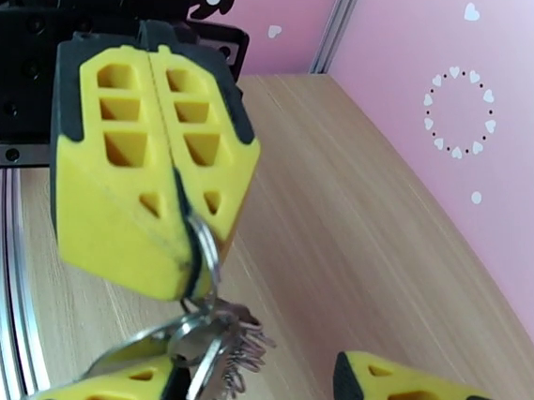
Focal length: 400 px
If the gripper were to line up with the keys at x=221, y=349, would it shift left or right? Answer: Left
